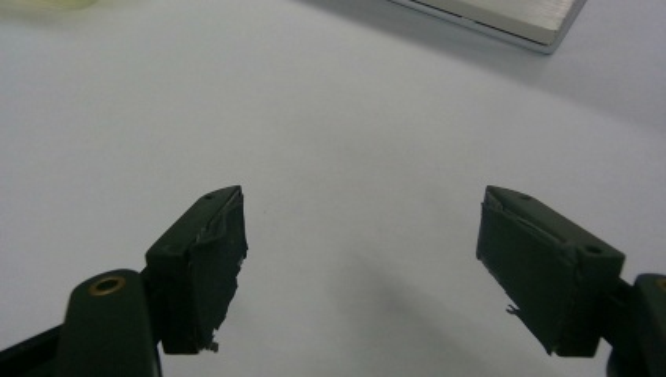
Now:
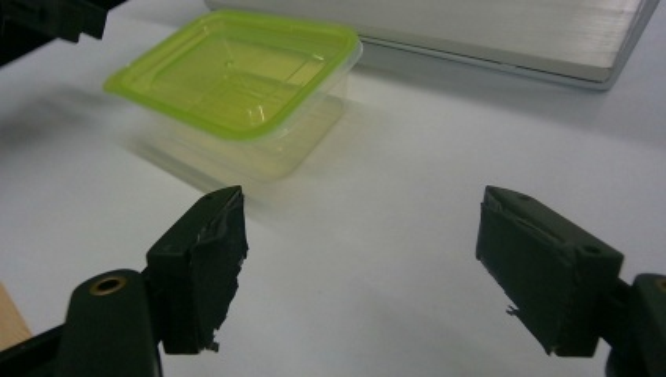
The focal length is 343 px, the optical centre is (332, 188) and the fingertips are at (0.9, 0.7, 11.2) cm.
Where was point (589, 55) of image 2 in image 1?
[541, 17]
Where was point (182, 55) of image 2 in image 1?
out of view
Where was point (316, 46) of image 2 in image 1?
out of view
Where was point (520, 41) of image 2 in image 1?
out of view
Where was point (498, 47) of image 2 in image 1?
[462, 1]
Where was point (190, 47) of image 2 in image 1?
out of view
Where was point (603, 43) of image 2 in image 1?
[553, 9]
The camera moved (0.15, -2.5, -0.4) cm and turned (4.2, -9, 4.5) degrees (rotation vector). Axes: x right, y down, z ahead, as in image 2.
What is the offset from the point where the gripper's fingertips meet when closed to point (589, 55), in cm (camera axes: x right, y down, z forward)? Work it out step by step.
In image 1: (541, 17)
Lens distortion: small
With the camera's turn undone = (541, 17) rotated by (-4.2, 9, -4.5) degrees = (598, 11)
Shift in y = 11 - 55 = -44 px
Pixels from centre = 11 - 188 = -177 px
Depth = (focal length * move down - pixels from centre * move ahead) / shift = (343 * (-2.5) - (-177) * (-0.4)) / (-44) = (-857.5 - 70.8) / (-44) = -928.3 / (-44) = 21.1 cm
Right of the camera ~ 16.0 cm
Down from the camera ~ -8.3 cm
Offset = (right, down, depth) - fingertips = (16.0, -8.3, 21.1) - (0.9, 0.7, 11.2) = (15.1, -9.0, 9.9) cm
Is that point where the fingertips would close? no
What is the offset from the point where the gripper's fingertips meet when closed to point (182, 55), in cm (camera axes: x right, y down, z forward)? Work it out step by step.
In image 1: out of view, so can't triangulate
Depth ~ 25.6 cm
Right of the camera = (x - centre x) * depth / focal length = (182 - 332) * 25.6 / 343 = -11.2 cm
Down from the camera = (y - centre y) * depth / focal length = (55 - 188) * 25.6 / 343 = -9.9 cm
Offset = (right, down, depth) - fingertips = (-11.2, -9.9, 25.6) - (0.9, 0.7, 11.2) = (-12.1, -10.6, 14.4) cm
Is that point where the fingertips would close? no
